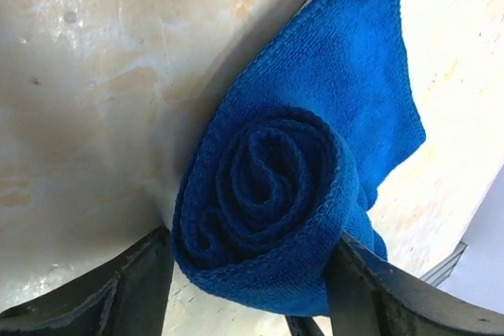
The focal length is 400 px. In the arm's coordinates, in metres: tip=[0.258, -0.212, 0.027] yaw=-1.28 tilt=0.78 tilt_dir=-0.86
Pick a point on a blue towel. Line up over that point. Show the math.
Blue towel: pixel (267, 193)
Spot straight below the gripper: (244, 236)
Gap right in the picture ~ 0.004 m
Gap up in the picture ~ 0.021 m
Picture right, in the arm's axes = (cos(yaw), sin(yaw)) = (cos(-1.28), sin(-1.28)) = (0.287, -0.958)
Picture up, in the arm's axes = (-sin(yaw), cos(yaw)) = (0.958, 0.287)
Move = gap right * picture right + gap up * picture up = 0.004 * (0.287, -0.958) + 0.021 * (0.958, 0.287) = (0.021, 0.002) m
Target = tip + move = (0.258, -0.212) + (0.021, 0.002) = (0.279, -0.210) m
Length of the move = sqrt(0.021**2 + 0.002**2) = 0.021 m
Lined up before moving (within 0.02 m)? 0.021 >= 0.02, so no
